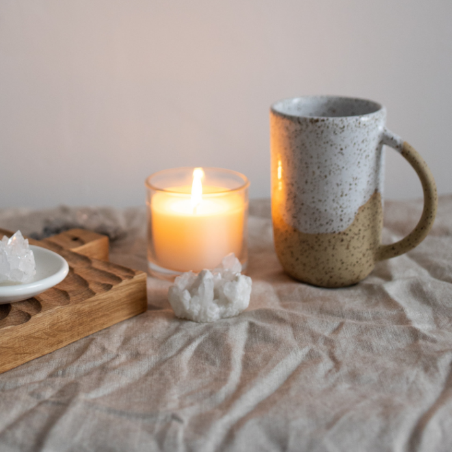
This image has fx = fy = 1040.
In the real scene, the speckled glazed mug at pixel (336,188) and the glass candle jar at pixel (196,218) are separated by ten centimetres, point to point.
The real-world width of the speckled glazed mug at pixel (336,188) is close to eleven centimetres.
